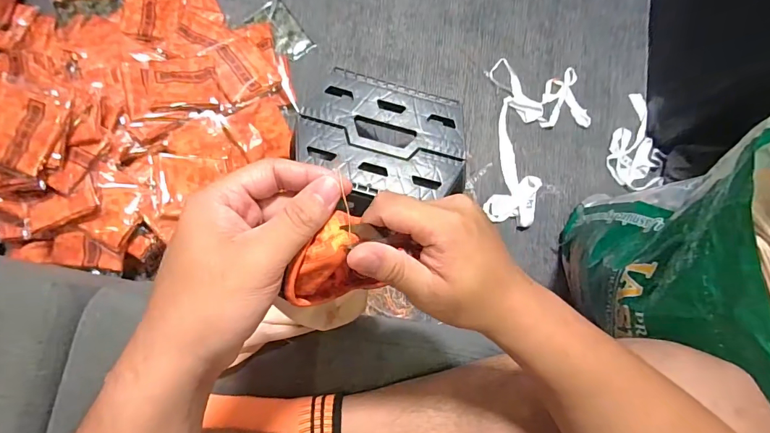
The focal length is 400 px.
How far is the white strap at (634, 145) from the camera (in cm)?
92.3
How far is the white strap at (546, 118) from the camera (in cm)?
90.3
